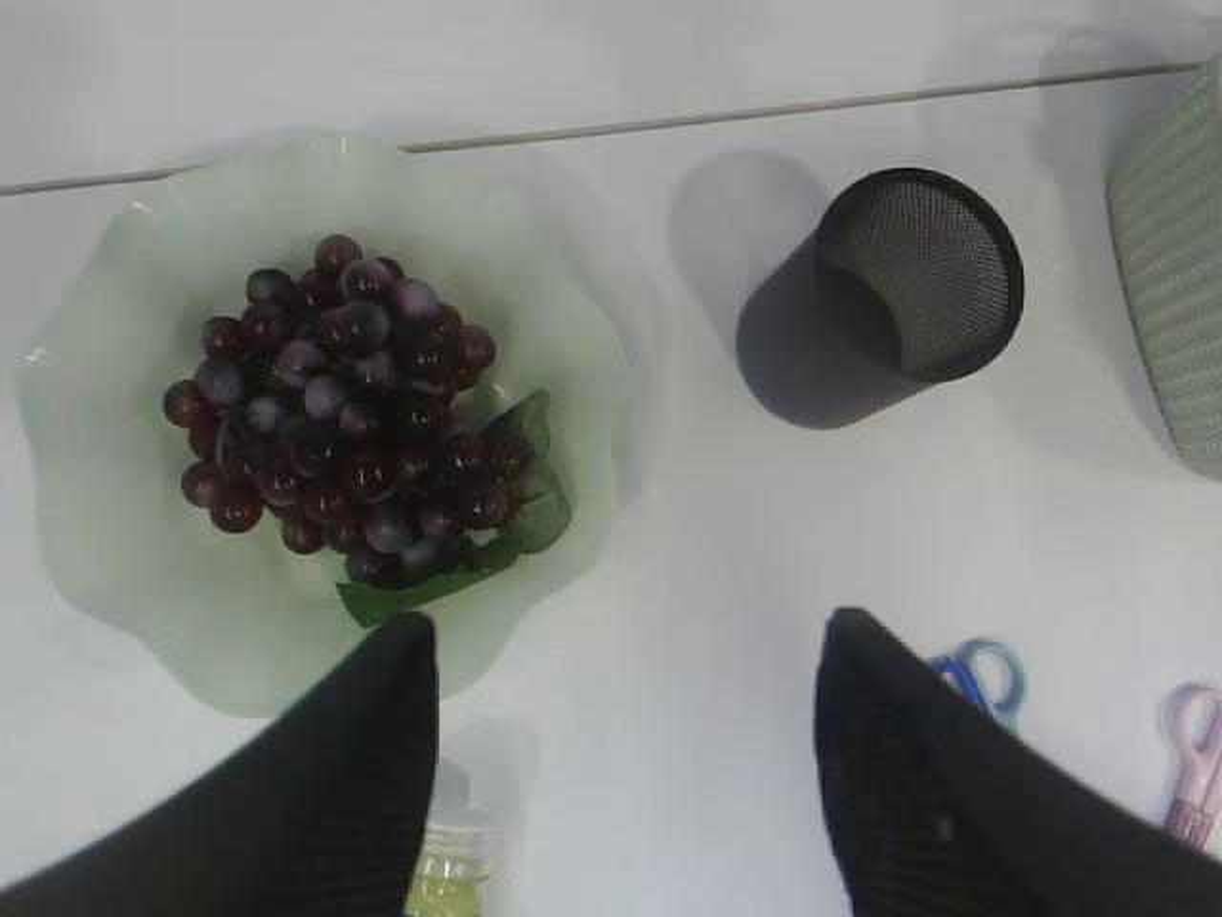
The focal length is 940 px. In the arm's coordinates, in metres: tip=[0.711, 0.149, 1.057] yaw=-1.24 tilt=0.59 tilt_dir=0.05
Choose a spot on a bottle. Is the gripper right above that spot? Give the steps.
Bottle: pixel (451, 870)
Going straight down, the gripper lands at: (506, 632)
Gap right in the picture ~ -0.016 m
Gap up in the picture ~ -0.082 m
Picture right, in the arm's axes = (cos(yaw), sin(yaw)) = (cos(-1.24), sin(-1.24)) = (0.325, -0.946)
Picture up, in the arm's axes = (-sin(yaw), cos(yaw)) = (0.946, 0.325)
Move = gap right * picture right + gap up * picture up = -0.016 * (0.325, -0.946) + (-0.082) * (0.946, 0.325) = (-0.083, -0.012) m
Target = tip + move = (0.711, 0.149) + (-0.083, -0.012) = (0.628, 0.137) m
Length of the move = sqrt((-0.083)**2 + (-0.012)**2) = 0.084 m
Lined up (within 0.02 m)? 0.084 >= 0.02, so no
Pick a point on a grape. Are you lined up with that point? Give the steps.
Grape: pixel (184, 405)
Going straight down, the gripper lands at: (506, 632)
Gap right in the picture ~ -0.121 m
Gap up in the picture ~ 0.084 m
Picture right, in the arm's axes = (cos(yaw), sin(yaw)) = (cos(-1.24), sin(-1.24)) = (0.325, -0.946)
Picture up, in the arm's axes = (-sin(yaw), cos(yaw)) = (0.946, 0.325)
Move = gap right * picture right + gap up * picture up = -0.121 * (0.325, -0.946) + 0.084 * (0.946, 0.325) = (0.040, 0.142) m
Target = tip + move = (0.711, 0.149) + (0.040, 0.142) = (0.751, 0.291) m
Length of the move = sqrt(0.040**2 + 0.142**2) = 0.148 m
Lined up (within 0.02 m)? 0.148 >= 0.02, so no
